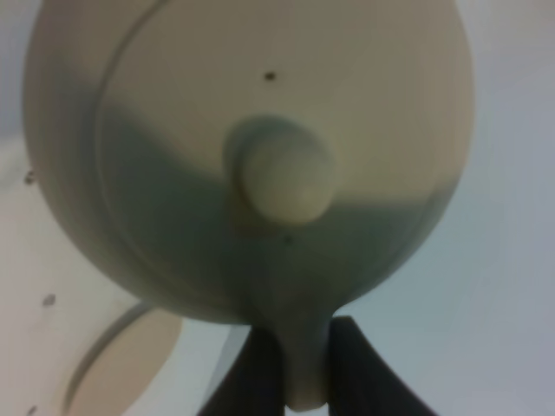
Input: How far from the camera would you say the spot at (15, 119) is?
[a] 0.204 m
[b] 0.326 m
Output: a
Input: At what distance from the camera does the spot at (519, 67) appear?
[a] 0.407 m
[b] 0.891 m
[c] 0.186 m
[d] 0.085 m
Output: a
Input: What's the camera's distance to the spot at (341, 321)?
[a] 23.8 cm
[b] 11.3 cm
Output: b
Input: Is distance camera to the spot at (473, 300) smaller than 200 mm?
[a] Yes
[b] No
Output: b
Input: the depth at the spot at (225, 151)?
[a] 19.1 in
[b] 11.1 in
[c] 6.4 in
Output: c
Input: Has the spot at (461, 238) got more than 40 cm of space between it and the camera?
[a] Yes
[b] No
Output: a
